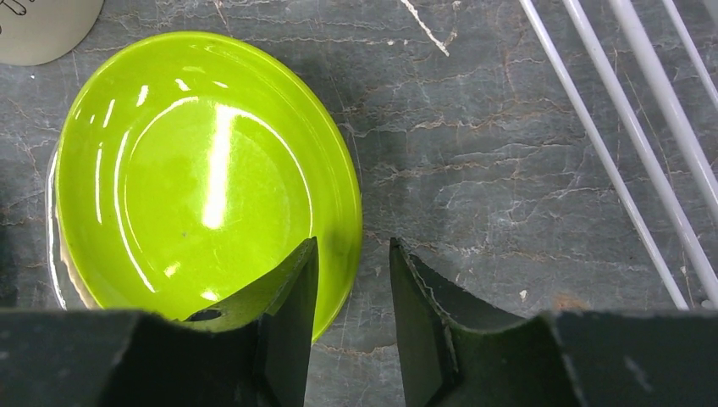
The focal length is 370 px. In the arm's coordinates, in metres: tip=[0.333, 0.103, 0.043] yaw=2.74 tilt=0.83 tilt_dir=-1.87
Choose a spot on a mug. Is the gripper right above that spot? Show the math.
Mug: pixel (46, 25)
Spot straight below the gripper: (353, 245)
Offset right in the image ~ -0.148 m
Offset up in the image ~ 0.099 m
Image right, in the arm's axes = (cos(yaw), sin(yaw)) = (cos(2.74), sin(2.74)) = (-0.920, 0.391)
Image up, in the arm's axes = (-sin(yaw), cos(yaw)) = (-0.391, -0.920)
Move = offset right * image right + offset up * image up = -0.148 * (-0.920, 0.391) + 0.099 * (-0.391, -0.920) = (0.097, -0.149) m
Target = tip + move = (0.333, 0.103) + (0.097, -0.149) = (0.430, -0.046) m
Length of the move = sqrt(0.097**2 + (-0.149)**2) = 0.178 m
Lined up (within 0.02 m)? 0.178 >= 0.02, so no
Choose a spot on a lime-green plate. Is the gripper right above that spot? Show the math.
Lime-green plate: pixel (205, 175)
Spot straight below the gripper: (353, 245)
Offset right in the image ~ -0.073 m
Offset up in the image ~ 0.029 m
Image right, in the arm's axes = (cos(yaw), sin(yaw)) = (cos(2.74), sin(2.74)) = (-0.920, 0.391)
Image up, in the arm's axes = (-sin(yaw), cos(yaw)) = (-0.391, -0.920)
Move = offset right * image right + offset up * image up = -0.073 * (-0.920, 0.391) + 0.029 * (-0.391, -0.920) = (0.056, -0.055) m
Target = tip + move = (0.333, 0.103) + (0.056, -0.055) = (0.389, 0.048) m
Length of the move = sqrt(0.056**2 + (-0.055)**2) = 0.078 m
Lined up (within 0.02 m)? 0.078 >= 0.02, so no
